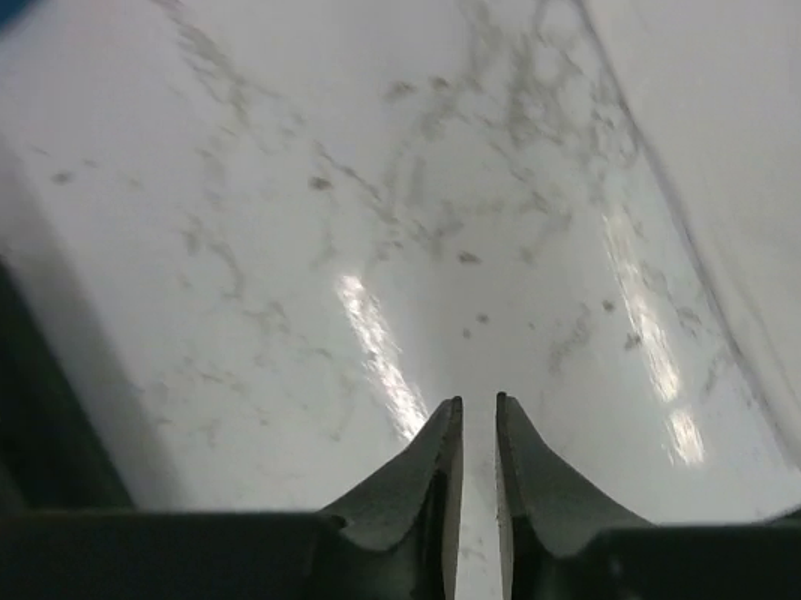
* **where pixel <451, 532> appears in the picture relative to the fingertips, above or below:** below
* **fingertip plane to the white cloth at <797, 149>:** 20.2 cm
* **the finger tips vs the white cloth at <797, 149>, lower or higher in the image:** lower
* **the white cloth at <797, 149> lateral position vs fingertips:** 17.3 cm right
